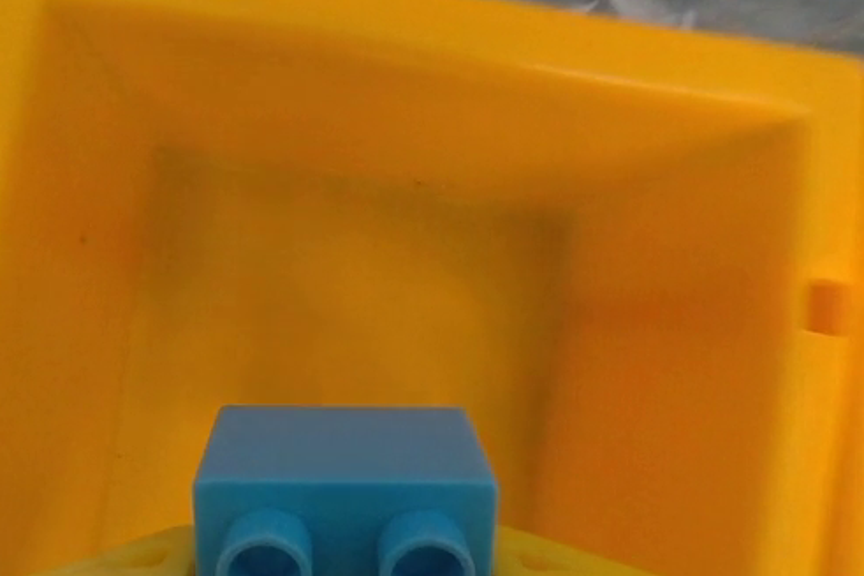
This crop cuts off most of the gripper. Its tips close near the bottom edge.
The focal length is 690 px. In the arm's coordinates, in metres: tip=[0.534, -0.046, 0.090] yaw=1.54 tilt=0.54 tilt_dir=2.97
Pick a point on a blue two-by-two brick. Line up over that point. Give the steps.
Blue two-by-two brick: pixel (345, 490)
Going straight down, the gripper lands at: (340, 565)
Error right in the image ≈ -0.001 m
Error up in the image ≈ 0.014 m
Image right, in the arm's axes = (cos(yaw), sin(yaw)) = (cos(1.54), sin(1.54)) = (0.031, 1.000)
Image up, in the arm's axes = (-sin(yaw), cos(yaw)) = (-1.000, 0.031)
Move = error right × image right + error up × image up = -0.001 × (0.031, 1.000) + 0.014 × (-1.000, 0.031) = (-0.014, -0.001) m
Goal = tip + move = (0.534, -0.046) + (-0.014, -0.001) = (0.520, -0.047) m
Length of the move = √((-0.014)² + (-0.001)²) = 0.014 m
Lined up before moving (within 0.02 m)? 0.014 < 0.02, so yes
